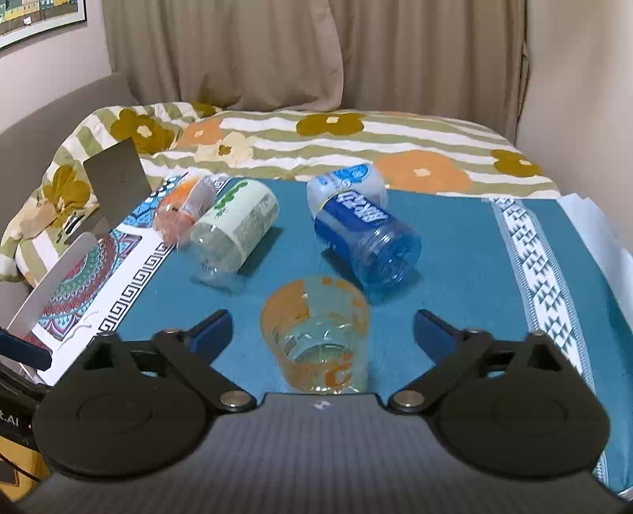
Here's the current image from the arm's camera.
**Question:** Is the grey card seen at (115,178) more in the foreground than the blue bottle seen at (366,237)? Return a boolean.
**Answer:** false

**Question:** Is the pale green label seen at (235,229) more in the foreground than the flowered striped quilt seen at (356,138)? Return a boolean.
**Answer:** true

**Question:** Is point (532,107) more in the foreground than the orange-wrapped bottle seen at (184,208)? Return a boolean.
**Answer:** false

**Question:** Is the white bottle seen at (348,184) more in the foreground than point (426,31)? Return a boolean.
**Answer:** true

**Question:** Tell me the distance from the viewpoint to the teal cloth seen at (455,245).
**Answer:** 30.0 cm

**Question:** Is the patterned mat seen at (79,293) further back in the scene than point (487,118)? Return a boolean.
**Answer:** false

